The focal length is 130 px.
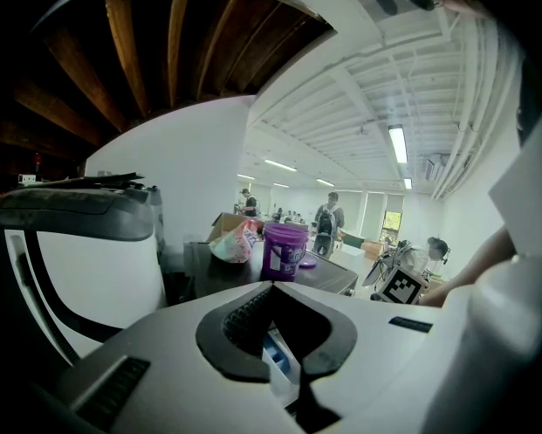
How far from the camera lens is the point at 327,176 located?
462.7 cm

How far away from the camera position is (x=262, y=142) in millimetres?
2968

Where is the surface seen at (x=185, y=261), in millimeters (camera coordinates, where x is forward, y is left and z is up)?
(992, 738, -385)

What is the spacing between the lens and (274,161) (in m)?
3.98

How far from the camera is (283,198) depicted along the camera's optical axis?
5.17 metres

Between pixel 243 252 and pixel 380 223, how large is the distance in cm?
535.8

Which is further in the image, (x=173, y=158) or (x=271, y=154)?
(x=271, y=154)

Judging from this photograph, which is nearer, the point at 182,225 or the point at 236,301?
the point at 236,301

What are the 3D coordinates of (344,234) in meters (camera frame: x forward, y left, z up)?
(4.679, -2.823, -0.675)

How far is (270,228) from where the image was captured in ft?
1.46

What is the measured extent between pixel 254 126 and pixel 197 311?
2.61m

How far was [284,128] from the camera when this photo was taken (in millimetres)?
2359

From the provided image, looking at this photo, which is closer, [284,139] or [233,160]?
[233,160]

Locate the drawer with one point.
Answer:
(279, 368)

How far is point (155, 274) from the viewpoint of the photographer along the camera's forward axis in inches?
12.83

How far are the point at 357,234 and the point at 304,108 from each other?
4.63 metres

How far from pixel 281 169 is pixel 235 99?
355.4 centimetres

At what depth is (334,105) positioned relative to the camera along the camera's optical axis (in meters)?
1.42
